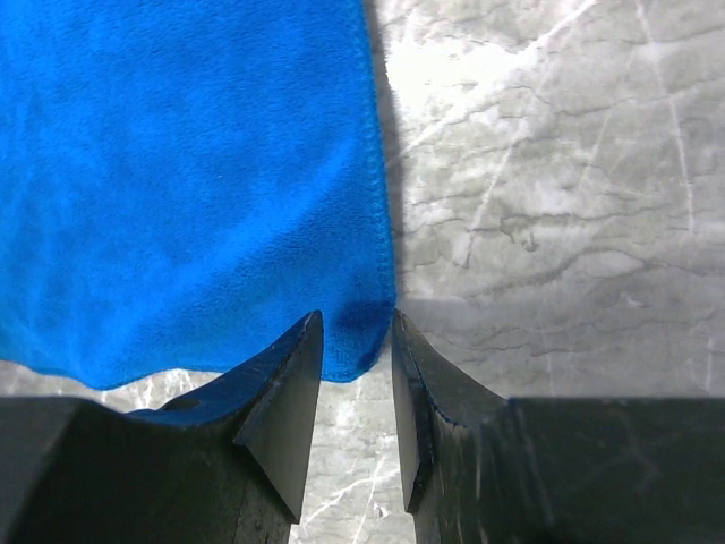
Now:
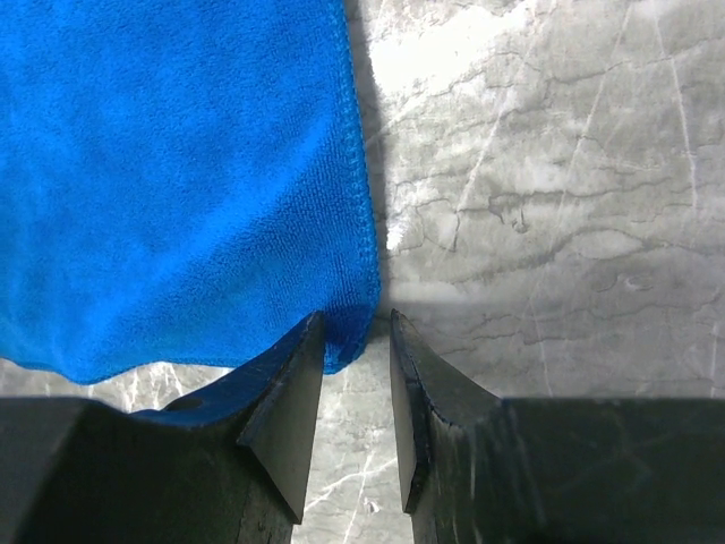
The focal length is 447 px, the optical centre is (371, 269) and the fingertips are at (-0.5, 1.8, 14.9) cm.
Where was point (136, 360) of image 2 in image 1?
[154, 367]
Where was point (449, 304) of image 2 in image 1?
[460, 317]
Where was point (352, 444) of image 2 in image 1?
[363, 451]
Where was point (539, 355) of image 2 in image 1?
[546, 366]
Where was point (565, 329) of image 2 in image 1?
[571, 342]
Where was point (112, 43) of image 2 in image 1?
[145, 66]
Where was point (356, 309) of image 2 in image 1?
[372, 320]
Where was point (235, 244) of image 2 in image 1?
[259, 257]
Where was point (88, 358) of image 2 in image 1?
[108, 365]
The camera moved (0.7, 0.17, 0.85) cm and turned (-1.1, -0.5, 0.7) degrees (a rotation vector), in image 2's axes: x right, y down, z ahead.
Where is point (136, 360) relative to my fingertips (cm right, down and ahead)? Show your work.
Match in image 1: (154, 367)
Lens distortion: small
Without the rotation = (154, 367) rotated by (1.1, 0.5, -0.7) degrees = (161, 360)
Disparity in x = 161 − 136 = 25 px
Pixels from centre = 161 − 371 = -210 px
Depth = (focal length × move right − pixels from centre × move ahead) ÷ disparity = (447 × 0.7 − (-210) × 0.85) ÷ 25 = (312.9 − (-178.5)) ÷ 25 = 491.4 ÷ 25 = 19.7 cm
Right of the camera = (x − centre x) × depth ÷ focal length = (136 − 371) × 19.7 ÷ 447 = -10.4 cm
Down from the camera = (y − centre y) × depth ÷ focal length = (360 − 269) × 19.7 ÷ 447 = 4.0 cm
From the fingertips = (right, down, depth) − fingertips = (-10.4, 4.0, 19.7) − (-0.5, 1.8, 14.9) = (-9.9, 2.2, 4.8) cm
Would the fingertips close on that exact spot? no
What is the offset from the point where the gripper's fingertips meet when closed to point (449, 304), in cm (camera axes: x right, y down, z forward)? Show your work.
Match in image 1: (460, 317)
Lens distortion: small, but the shift is too small to rely on once the turn is undone
Depth by eye ≈ 14.2 cm
Right of the camera = (x − centre x) × depth ÷ focal length = (449 − 371) × 14.2 ÷ 447 = 2.5 cm
Down from the camera = (y − centre y) × depth ÷ focal length = (304 − 269) × 14.2 ÷ 447 = 1.1 cm
From the fingertips = (right, down, depth) − fingertips = (2.5, 1.1, 14.2) − (-0.5, 1.8, 14.9) = (3.0, -0.7, -0.7) cm
Would the fingertips close on that exact spot? maybe
